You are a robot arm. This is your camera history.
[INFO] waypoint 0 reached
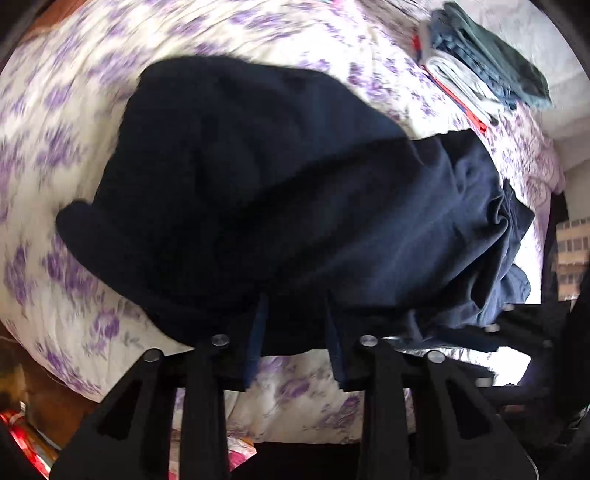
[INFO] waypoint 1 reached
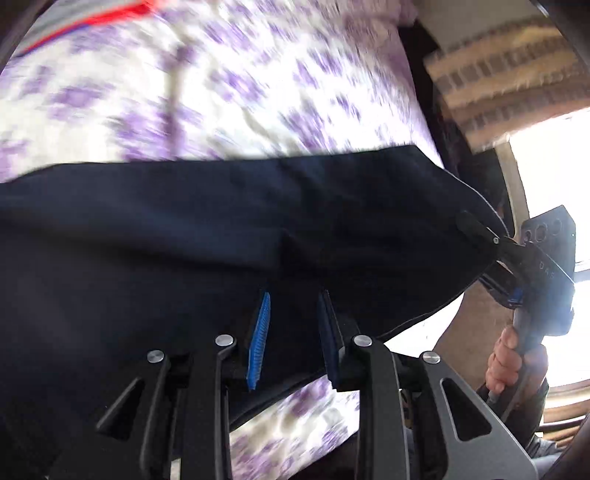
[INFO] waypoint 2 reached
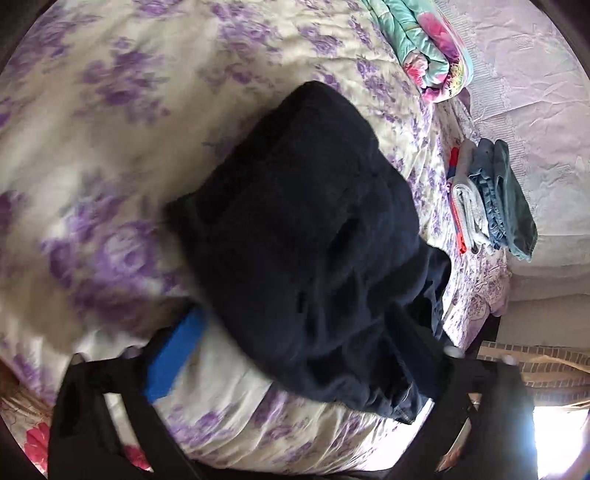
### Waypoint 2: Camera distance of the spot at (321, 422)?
about 0.175 metres

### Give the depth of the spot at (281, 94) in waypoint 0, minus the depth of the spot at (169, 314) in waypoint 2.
0.043 metres

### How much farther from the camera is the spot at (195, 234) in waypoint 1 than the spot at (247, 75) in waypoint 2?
0.040 metres

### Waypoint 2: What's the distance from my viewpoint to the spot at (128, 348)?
about 0.078 metres

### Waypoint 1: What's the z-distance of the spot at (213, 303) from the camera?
about 0.148 metres

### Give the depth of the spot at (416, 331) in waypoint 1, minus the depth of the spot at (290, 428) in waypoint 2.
0.136 metres

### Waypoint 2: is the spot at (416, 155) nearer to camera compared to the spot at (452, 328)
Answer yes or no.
yes

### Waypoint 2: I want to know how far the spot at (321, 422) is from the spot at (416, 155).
about 0.335 metres

